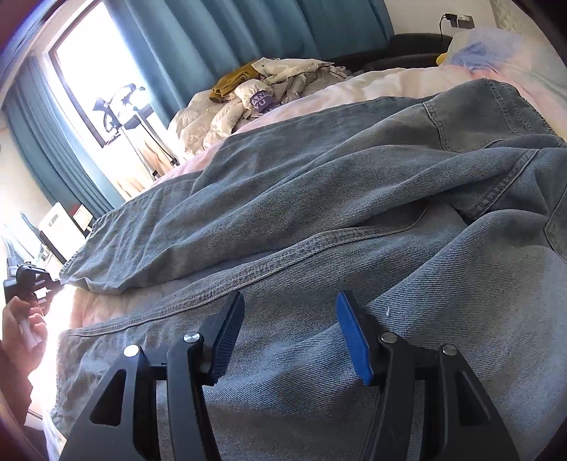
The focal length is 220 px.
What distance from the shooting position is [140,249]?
0.914 feet

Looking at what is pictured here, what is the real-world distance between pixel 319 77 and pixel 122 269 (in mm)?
1013

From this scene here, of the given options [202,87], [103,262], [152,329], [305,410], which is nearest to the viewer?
[305,410]

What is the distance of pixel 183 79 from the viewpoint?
37.66 inches

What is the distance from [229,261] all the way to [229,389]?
11.9 cm

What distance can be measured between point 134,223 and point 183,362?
384 millimetres

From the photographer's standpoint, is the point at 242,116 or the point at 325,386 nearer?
the point at 325,386

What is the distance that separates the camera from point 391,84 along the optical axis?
1.018ft

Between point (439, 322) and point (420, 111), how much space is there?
0.21 m

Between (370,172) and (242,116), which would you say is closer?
(370,172)

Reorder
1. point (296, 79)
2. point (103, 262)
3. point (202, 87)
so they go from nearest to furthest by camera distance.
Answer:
point (103, 262) < point (296, 79) < point (202, 87)

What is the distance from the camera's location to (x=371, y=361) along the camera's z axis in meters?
0.07

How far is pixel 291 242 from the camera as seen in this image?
0.579 ft

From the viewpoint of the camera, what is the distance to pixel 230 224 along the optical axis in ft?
0.64

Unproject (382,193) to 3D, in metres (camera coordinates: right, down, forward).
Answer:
(0.069, -0.033, 0.147)

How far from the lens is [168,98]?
3.312ft

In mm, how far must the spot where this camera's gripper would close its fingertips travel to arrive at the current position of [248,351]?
50

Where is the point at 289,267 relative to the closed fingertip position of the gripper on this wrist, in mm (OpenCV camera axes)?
(0, -16, 24)

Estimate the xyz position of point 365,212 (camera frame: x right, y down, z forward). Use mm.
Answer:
(56, -19, 151)

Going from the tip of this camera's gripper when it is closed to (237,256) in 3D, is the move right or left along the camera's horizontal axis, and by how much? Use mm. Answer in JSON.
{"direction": "left", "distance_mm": 47}

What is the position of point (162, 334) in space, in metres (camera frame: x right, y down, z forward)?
(-0.123, 0.093, 0.172)

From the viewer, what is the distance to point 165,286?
22.5 cm

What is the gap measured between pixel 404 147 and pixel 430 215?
0.07 meters

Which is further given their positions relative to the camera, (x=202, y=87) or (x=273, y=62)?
(x=202, y=87)

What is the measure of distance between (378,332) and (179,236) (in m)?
0.24

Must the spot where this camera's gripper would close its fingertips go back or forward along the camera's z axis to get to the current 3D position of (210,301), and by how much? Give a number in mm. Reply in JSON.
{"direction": "forward", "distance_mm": 41}

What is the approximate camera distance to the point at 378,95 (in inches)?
11.86
